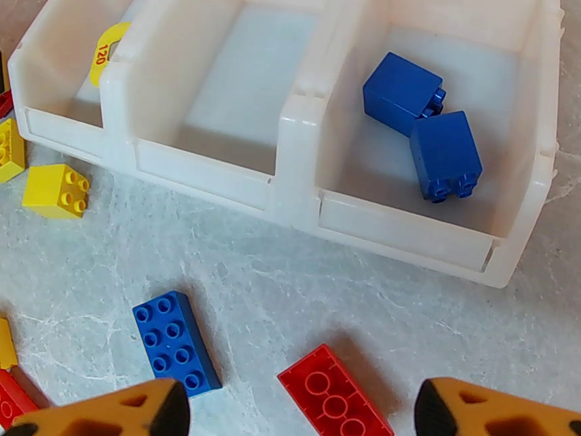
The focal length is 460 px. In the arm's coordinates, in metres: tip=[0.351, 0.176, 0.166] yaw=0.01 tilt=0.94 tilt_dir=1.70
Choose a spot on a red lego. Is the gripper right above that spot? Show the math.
Red lego: pixel (336, 412)
Spot straight below the gripper: (340, 376)
Error right in the picture ≈ -0.002 m
Error up in the picture ≈ -0.021 m
Picture right, in the arm's axes = (cos(yaw), sin(yaw)) = (cos(0.01), sin(0.01)) = (1.000, 0.010)
Picture up, in the arm's axes = (-sin(yaw), cos(yaw)) = (-0.010, 1.000)
Move = error right × picture right + error up × picture up = -0.002 × (1.000, 0.010) + (-0.021) × (-0.010, 1.000) = (-0.002, -0.021) m
New position = tip + move = (0.351, 0.176) + (-0.002, -0.021) = (0.349, 0.155) m
Distance to move = √((-0.002)² + (-0.021)²) = 0.021 m
Lined up (within 0.02 m)? 0.021 ≥ 0.02, so no
